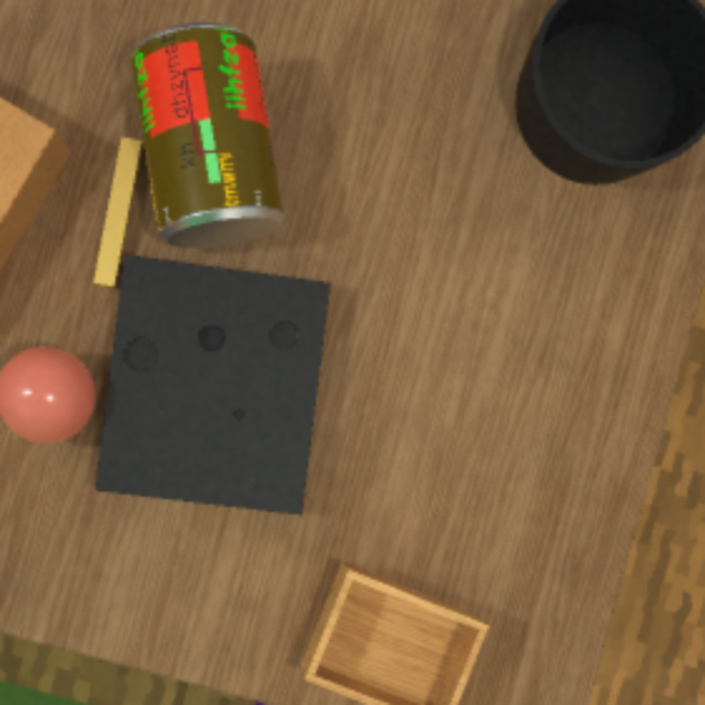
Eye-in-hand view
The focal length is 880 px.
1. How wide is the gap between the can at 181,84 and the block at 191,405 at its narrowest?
0.9 centimeters
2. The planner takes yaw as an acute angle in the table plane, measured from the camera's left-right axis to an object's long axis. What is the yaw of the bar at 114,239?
80 degrees
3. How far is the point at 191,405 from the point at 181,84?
18.1 centimeters
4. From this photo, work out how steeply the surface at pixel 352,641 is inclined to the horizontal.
0 degrees
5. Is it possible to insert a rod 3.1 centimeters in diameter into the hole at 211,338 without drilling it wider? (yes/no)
no
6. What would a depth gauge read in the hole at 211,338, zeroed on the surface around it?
0.7 centimeters
